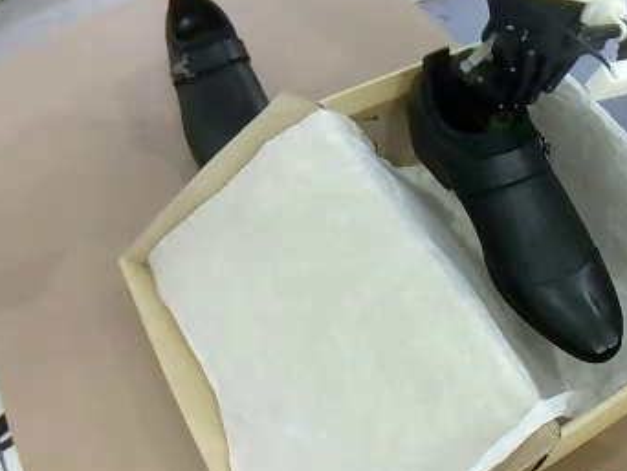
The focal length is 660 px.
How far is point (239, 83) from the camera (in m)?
0.622
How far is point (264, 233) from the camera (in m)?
0.532
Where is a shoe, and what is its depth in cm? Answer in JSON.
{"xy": [543, 262], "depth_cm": 47.3}
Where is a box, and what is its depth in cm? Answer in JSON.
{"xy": [373, 103], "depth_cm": 56.3}
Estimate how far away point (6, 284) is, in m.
0.581
